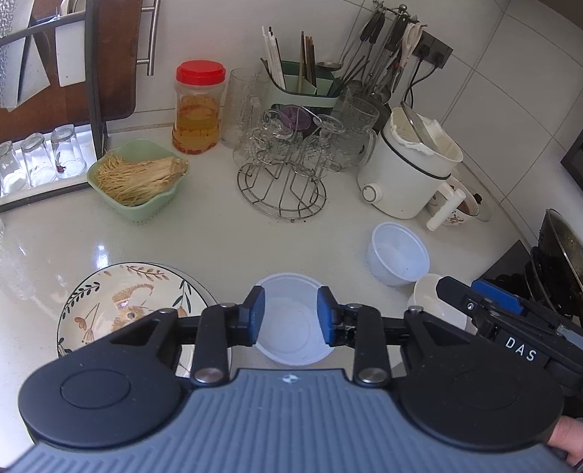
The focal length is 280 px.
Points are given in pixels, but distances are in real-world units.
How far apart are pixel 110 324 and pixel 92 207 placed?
8.48 inches

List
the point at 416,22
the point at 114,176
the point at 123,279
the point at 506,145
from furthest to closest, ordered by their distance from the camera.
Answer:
the point at 506,145
the point at 416,22
the point at 114,176
the point at 123,279

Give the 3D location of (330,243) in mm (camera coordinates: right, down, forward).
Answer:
(64, 11, 462)

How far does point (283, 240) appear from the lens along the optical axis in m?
0.439

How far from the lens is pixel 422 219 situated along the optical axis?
591mm

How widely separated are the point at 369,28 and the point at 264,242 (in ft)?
1.662

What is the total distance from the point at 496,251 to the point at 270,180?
643mm

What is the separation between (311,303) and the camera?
14.96 inches

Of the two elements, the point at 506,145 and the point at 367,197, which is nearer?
the point at 367,197

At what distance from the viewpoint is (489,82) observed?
2.378 ft

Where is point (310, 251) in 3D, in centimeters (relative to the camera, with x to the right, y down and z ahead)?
(3.0, 2.4, 44.0)

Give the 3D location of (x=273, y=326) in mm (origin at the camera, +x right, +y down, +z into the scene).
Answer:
(-23, 115, 345)

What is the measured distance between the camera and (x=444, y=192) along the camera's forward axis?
1.601 feet

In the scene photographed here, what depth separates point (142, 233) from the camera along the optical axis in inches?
14.49

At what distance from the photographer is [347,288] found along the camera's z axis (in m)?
0.414

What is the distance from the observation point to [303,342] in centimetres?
34.1

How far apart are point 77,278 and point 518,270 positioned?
3.216 feet

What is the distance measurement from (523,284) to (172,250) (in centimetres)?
83.0

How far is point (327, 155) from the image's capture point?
19.21 inches

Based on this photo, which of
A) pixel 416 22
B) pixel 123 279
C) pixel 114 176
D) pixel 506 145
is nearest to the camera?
pixel 123 279

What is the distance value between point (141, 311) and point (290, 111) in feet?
1.248

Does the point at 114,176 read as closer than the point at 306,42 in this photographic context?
Yes

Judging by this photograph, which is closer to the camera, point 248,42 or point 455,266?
point 248,42
